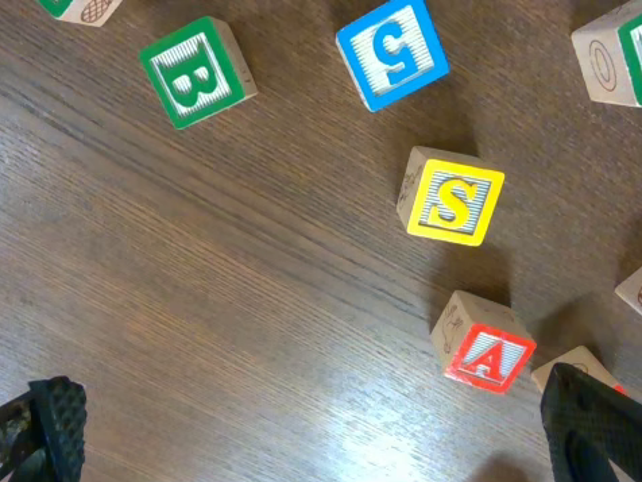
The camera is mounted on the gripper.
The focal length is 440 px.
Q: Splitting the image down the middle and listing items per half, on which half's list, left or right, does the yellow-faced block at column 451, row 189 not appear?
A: Left
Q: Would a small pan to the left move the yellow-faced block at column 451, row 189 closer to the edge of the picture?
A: Yes
